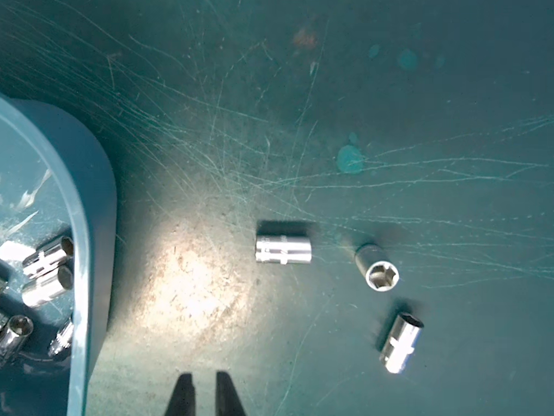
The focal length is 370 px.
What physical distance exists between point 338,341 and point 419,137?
4.05 inches

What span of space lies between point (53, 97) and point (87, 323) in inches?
4.13

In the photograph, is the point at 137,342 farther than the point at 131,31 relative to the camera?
Yes

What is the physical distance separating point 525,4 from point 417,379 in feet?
0.556

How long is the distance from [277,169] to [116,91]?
3.31 inches

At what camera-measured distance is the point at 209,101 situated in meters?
0.167

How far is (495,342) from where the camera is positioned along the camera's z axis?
214 millimetres

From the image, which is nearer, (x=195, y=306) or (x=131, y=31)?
(x=131, y=31)

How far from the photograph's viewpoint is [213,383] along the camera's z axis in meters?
0.204

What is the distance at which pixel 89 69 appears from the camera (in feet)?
0.513

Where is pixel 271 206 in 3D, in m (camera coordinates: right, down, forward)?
(-0.004, -0.001, 0.183)

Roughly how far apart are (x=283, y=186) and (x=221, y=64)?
0.198ft

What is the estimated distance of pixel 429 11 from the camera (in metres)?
0.171

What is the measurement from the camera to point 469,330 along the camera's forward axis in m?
0.211

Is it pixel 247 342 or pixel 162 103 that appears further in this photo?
pixel 247 342

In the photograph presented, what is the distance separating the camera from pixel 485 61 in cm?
17.9

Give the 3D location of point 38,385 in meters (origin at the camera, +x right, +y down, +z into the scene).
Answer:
(-0.130, 0.092, 0.180)

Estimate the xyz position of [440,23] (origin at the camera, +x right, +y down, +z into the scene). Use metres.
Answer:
(0.067, -0.073, 0.173)

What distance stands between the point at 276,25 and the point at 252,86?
26mm

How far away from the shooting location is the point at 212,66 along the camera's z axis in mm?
164

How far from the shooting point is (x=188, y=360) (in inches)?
7.84
